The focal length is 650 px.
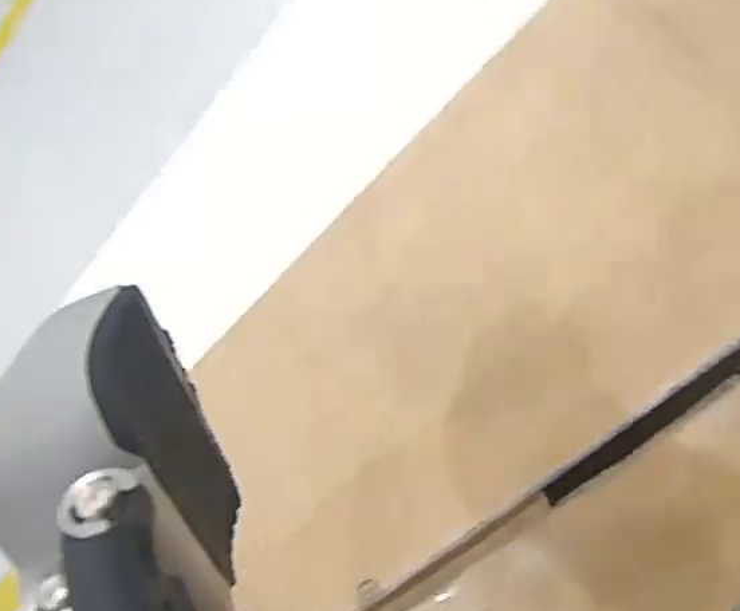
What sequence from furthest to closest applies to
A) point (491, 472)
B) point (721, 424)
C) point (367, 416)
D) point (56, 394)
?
point (367, 416)
point (491, 472)
point (721, 424)
point (56, 394)

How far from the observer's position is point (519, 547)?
0.187m

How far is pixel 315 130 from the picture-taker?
474 millimetres

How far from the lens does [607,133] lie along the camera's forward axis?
18.1 centimetres

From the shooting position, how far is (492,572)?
0.191 m

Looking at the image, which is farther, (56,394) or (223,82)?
(223,82)

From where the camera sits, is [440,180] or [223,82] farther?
[223,82]

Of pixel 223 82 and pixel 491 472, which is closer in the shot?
pixel 491 472

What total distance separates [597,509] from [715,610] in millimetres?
40

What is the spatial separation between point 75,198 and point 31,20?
679 millimetres

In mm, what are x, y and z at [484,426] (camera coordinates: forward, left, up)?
(193, -35, -37)

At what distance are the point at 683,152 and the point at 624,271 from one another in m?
0.037

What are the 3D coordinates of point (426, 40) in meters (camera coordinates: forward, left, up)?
(0.427, -0.037, 0.176)

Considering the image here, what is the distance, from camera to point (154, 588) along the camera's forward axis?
0.084 m

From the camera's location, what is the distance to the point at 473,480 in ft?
0.631

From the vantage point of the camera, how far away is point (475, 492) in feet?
0.629

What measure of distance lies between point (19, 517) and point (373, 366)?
132 millimetres

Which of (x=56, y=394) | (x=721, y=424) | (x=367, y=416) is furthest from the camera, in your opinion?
(x=367, y=416)

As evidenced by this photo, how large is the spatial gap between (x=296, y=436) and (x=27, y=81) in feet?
7.151

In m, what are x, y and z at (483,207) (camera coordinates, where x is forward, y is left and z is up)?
(0.204, -0.036, 0.032)

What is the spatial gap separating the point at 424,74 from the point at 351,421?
10.99 inches

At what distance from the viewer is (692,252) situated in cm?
16.1

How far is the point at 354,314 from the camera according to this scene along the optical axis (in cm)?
23.2
